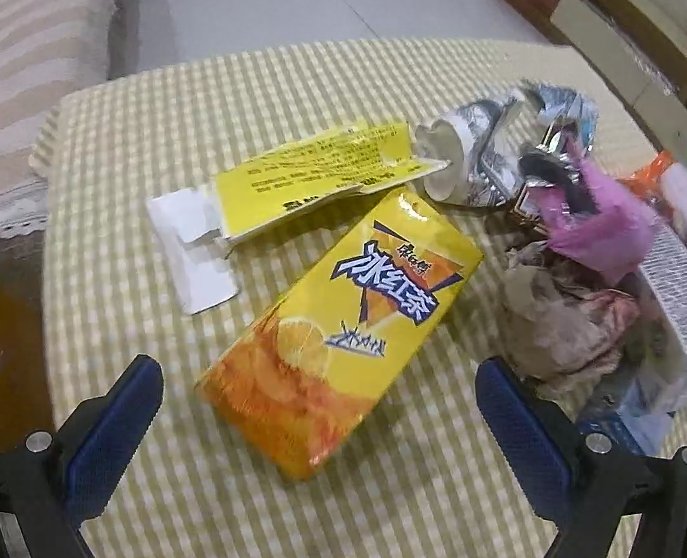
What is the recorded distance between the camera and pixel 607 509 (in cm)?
4.8

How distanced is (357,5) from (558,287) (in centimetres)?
130.0

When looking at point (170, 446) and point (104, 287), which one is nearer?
point (170, 446)

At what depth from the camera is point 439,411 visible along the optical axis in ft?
0.58

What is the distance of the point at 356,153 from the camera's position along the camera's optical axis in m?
0.18

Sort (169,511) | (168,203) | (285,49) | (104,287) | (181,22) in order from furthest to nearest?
1. (181,22)
2. (285,49)
3. (168,203)
4. (104,287)
5. (169,511)

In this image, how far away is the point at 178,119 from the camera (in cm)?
22.5

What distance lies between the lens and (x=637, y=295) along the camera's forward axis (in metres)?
0.15

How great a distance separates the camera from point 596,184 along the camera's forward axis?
0.10 meters

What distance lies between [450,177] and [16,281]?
317 millimetres

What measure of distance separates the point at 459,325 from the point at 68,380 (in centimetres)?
20.3

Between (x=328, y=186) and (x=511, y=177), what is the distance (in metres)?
0.12

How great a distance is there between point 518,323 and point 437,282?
0.129 feet

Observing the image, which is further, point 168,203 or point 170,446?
point 168,203

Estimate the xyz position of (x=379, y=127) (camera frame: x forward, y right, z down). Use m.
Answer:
(0.191, 0.020, -0.079)

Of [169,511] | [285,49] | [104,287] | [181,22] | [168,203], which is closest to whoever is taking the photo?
[169,511]

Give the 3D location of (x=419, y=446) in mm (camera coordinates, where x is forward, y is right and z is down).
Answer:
(170, 37, 79)

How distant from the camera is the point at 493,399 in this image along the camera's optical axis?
0.10 meters

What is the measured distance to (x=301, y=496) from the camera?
154 millimetres

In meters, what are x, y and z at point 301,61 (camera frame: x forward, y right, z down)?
(0.263, -0.030, -0.165)

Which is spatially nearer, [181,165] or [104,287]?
[104,287]

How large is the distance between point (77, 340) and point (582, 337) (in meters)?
0.24

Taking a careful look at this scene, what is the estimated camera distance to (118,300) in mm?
175
